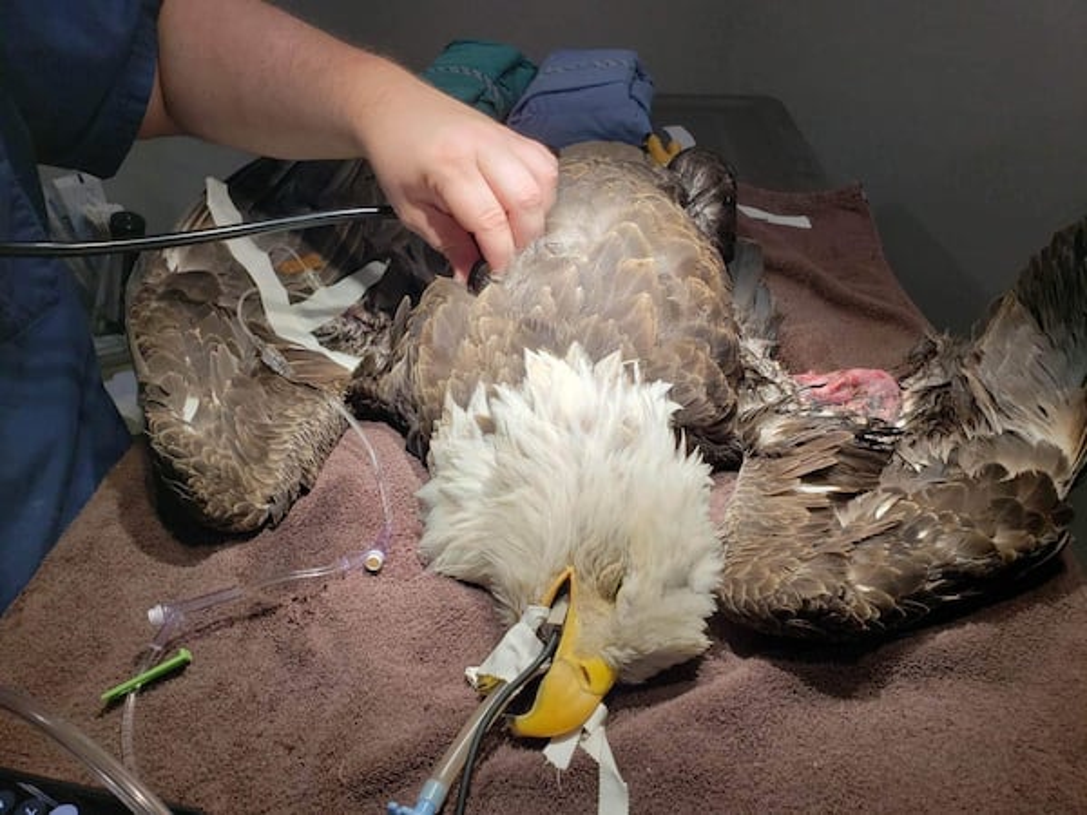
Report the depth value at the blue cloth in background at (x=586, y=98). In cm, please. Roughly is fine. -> 140 cm
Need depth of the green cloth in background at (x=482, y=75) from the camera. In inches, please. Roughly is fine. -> 57 in
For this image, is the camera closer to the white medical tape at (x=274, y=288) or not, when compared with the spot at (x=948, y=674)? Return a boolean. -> false
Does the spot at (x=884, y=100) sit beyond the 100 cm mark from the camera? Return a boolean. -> true
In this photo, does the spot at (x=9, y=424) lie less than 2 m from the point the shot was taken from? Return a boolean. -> true
